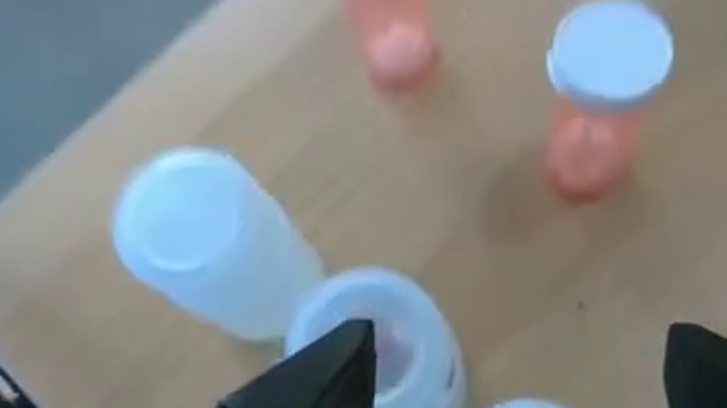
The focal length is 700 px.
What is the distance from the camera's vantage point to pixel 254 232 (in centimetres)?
16.1

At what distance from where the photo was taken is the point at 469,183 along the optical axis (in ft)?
0.673

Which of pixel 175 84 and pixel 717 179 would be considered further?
pixel 175 84

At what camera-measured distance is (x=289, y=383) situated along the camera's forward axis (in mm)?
82

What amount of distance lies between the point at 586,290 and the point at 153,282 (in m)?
0.110

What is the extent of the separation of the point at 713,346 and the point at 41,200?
0.672 feet

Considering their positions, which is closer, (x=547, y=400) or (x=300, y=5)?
(x=547, y=400)

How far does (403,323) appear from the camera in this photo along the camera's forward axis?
5.31 inches

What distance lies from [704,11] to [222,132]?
0.158m

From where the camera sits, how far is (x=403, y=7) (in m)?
0.191

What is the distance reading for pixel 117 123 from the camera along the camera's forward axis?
23.7cm

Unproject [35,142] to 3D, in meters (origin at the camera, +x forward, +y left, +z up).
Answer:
(1.460, 0.624, 0.116)

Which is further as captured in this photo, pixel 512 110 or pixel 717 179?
pixel 512 110

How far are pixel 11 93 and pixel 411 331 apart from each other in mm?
1566

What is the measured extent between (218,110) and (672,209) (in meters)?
0.143

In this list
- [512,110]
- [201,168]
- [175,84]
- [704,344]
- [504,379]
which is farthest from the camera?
[175,84]

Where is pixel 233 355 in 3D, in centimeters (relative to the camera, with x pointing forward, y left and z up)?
(20.1, 3.6, -4.3)

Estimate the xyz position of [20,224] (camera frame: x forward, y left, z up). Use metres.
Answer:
(0.230, 0.103, -0.007)

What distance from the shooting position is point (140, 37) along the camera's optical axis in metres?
1.509

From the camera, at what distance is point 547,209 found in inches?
7.78

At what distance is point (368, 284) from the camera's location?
0.138m

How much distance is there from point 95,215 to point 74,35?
144.9 centimetres

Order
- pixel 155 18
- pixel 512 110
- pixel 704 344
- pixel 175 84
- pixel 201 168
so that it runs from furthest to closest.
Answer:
pixel 155 18
pixel 175 84
pixel 512 110
pixel 201 168
pixel 704 344
